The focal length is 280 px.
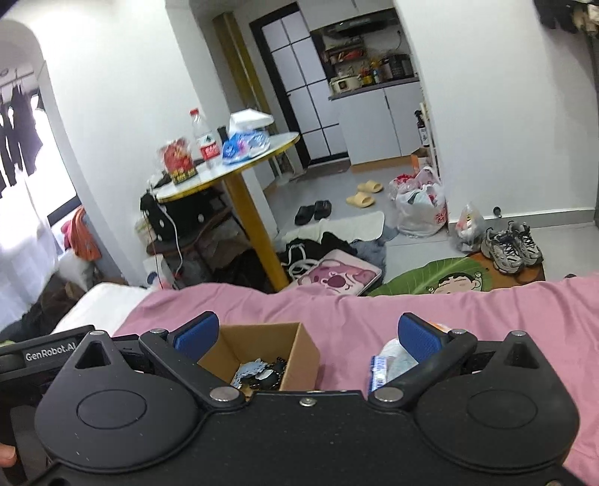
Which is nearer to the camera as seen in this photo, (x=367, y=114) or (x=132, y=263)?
(x=132, y=263)

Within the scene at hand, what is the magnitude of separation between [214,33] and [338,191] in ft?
7.690

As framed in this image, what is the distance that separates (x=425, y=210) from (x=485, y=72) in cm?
70.8

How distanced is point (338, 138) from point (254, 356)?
2.785 meters

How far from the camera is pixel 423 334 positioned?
10.2 centimetres

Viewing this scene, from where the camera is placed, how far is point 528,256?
0.850 meters

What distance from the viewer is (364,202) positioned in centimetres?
181.8

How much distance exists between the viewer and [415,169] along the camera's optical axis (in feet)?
5.433

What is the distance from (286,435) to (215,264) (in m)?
1.544

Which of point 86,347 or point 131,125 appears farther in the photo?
point 131,125

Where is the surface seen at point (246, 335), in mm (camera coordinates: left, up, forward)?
(93, -133, 397)

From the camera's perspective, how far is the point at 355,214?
177.9 centimetres

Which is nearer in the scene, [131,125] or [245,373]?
[245,373]

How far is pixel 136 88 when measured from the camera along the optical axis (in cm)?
114.3

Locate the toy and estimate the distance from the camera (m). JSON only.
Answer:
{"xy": [258, 372], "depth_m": 0.382}

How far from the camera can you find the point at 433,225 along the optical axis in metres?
1.273

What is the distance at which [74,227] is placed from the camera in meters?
1.565

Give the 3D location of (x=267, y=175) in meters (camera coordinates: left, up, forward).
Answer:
(0.418, 0.742, 2.838)
